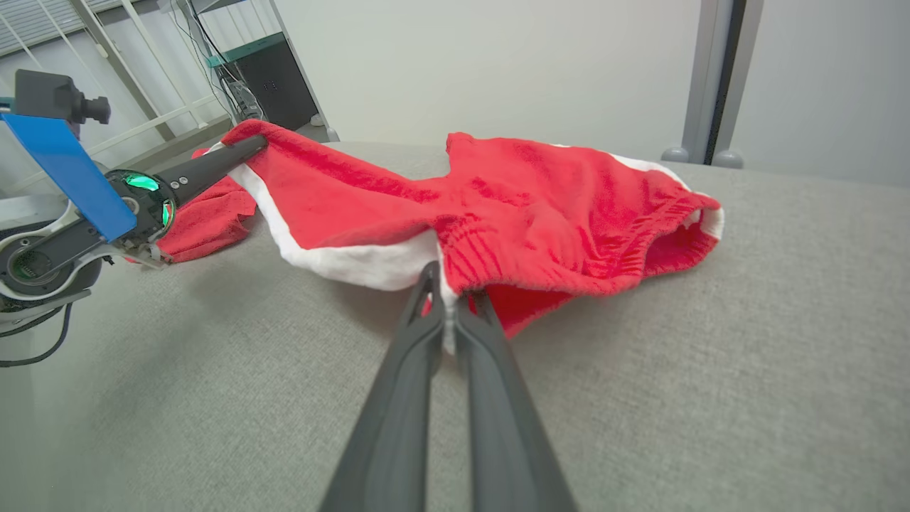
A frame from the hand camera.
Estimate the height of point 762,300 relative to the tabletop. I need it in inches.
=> ~0.0 in
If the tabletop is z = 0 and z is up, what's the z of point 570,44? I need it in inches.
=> ~1.1 in
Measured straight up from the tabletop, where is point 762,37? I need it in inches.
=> ~0.7 in
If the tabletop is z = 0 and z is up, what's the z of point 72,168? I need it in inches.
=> ~5.3 in
